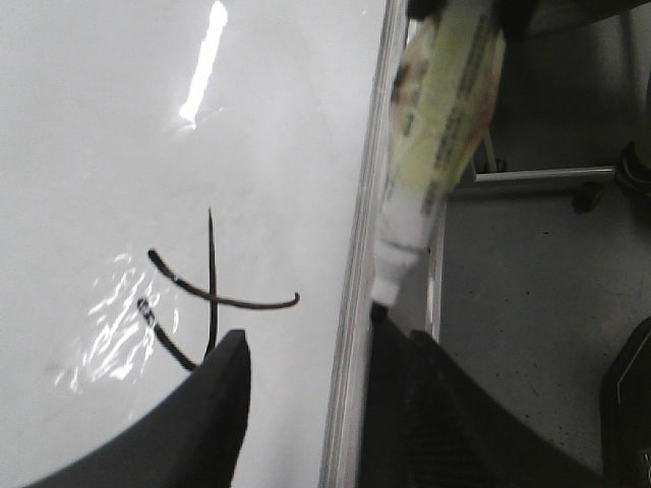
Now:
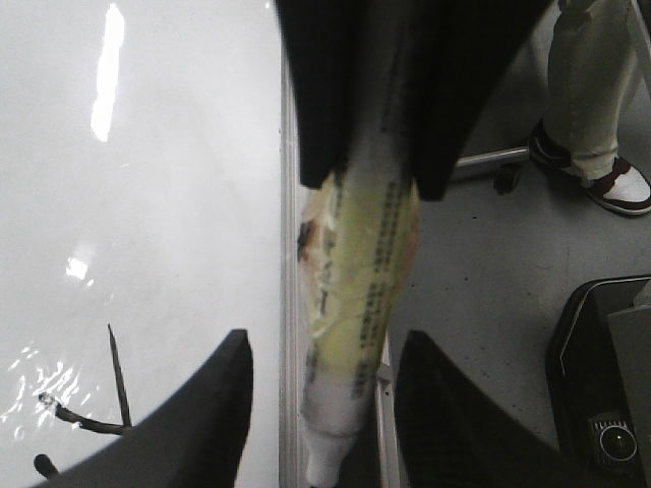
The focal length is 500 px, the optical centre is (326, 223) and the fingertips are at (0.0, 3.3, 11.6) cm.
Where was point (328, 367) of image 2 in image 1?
[404, 181]
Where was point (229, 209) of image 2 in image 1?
[319, 138]
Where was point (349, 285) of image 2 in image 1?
[433, 107]
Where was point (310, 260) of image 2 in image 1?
[402, 97]
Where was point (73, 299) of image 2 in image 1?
[184, 181]
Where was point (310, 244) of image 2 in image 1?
[404, 82]
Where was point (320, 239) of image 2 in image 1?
[414, 72]
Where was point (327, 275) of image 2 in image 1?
[415, 100]
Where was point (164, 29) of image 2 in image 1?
out of view
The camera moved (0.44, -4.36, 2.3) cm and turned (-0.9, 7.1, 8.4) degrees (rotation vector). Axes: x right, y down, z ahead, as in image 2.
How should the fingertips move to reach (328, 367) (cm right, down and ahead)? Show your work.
Match in image 1: (404, 181)
Lens distortion: small
With the camera's turn undone = (404, 181) rotated by (0.9, -7.1, -8.4) degrees = (334, 167)
Disparity in y = 167 - 367 = -200 px
Pixels from centre = 167 - 223 = -56 px
Depth = (focal length × move down - pixels from centre × move ahead) / disparity = (500 × (-4.36) - (-56) × 2.3) / (-200) = (-2180 - (-128.8)) / (-200) = -2051.2 / (-200) = 10.3 cm
Right of the camera = (x - centre x) × depth / focal length = (328 - 326) × 10.3 / 500 = 0.0 cm
Down from the camera = (y - centre y) × depth / focal length = (367 - 223) × 10.3 / 500 = 3.0 cm
Offset = (right, down, depth) - fingertips = (0.0, 3.0, 10.3) - (0.0, 3.3, 11.6) = (0.0, -0.3, -1.3) cm
Between the fingers? yes
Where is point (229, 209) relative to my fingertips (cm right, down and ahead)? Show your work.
Match in image 1: (319, 138)
Lens distortion: small
With the camera's turn undone = (319, 138) rotated by (0.9, -7.1, -8.4) degrees = (244, 135)
Disparity in y = 135 - 209 = -74 px
Pixels from centre = 135 - 223 = -88 px
Depth = (focal length × move down - pixels from centre × move ahead) / disparity = (500 × (-4.36) - (-88) × 2.3) / (-74) = (-2180 - (-202.4)) / (-74) = -1977.6 / (-74) = 26.7 cm
Right of the camera = (x - centre x) × depth / focal length = (229 - 326) × 26.7 / 500 = -5.2 cm
Down from the camera = (y - centre y) × depth / focal length = (209 - 223) × 26.7 / 500 = -0.7 cm
Offset = (right, down, depth) - fingertips = (-5.2, -0.7, 26.7) - (0.0, 3.3, 11.6) = (-5.2, -4.0, 15.1) cm
Between the fingers? no
